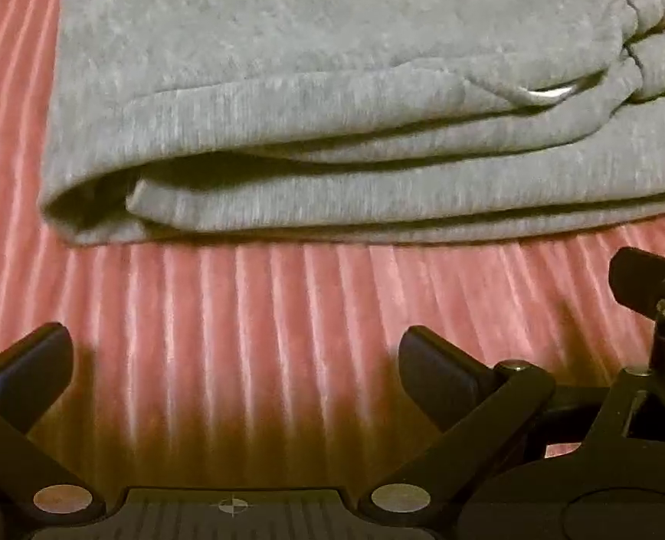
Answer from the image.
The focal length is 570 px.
The image puts the pants at column 306, row 11 at a depth of 19 cm.
The estimated distance from pixel column 34, row 148 to the pants at column 306, row 11 is 12 cm.
Measured from the camera, the closer of pixel column 371, row 449 and pixel column 34, row 148 is pixel column 371, row 449.
The distance between the lens and pixel column 492, row 138 is 19 cm.
